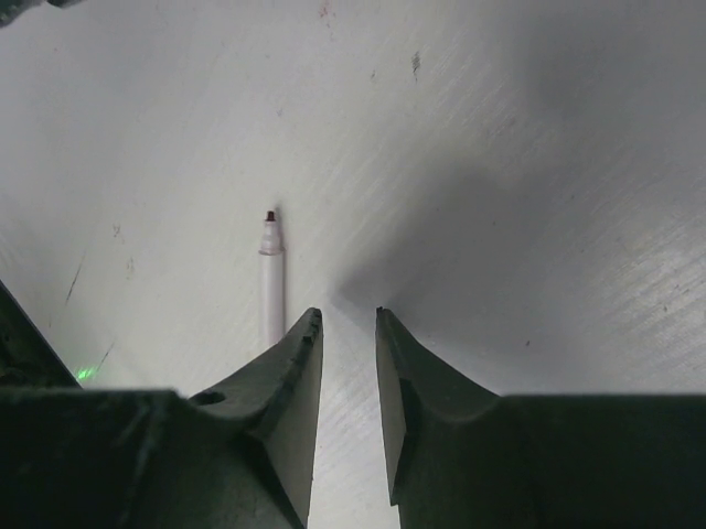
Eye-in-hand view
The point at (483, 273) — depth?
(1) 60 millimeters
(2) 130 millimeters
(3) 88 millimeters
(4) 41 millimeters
2
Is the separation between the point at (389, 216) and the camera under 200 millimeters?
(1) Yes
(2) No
1
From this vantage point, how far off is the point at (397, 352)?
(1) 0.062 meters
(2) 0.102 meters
2
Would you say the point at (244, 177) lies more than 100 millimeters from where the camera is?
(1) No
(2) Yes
2
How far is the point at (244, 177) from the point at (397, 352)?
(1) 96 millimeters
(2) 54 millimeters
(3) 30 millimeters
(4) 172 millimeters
1
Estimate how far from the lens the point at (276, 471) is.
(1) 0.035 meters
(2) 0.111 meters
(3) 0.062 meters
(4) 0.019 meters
3
